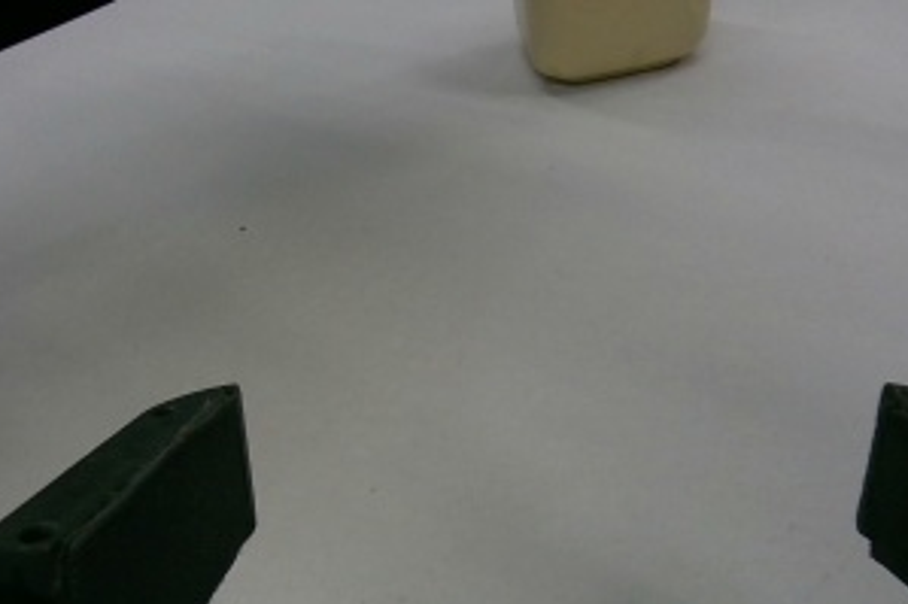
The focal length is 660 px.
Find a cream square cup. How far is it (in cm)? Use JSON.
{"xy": [593, 37], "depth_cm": 28.3}
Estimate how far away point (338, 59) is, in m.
0.373
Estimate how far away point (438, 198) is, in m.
0.260
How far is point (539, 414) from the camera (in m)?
0.180
